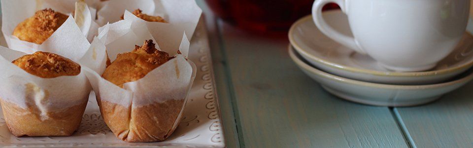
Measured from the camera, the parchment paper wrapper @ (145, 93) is 65cm away.
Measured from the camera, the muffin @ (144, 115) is 66cm away.
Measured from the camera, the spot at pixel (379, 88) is 73cm away.
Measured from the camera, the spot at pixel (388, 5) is 72cm away.
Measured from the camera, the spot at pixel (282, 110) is 76cm away.
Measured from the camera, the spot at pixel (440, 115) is 75cm away.
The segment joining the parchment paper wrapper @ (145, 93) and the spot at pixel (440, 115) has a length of 25cm.
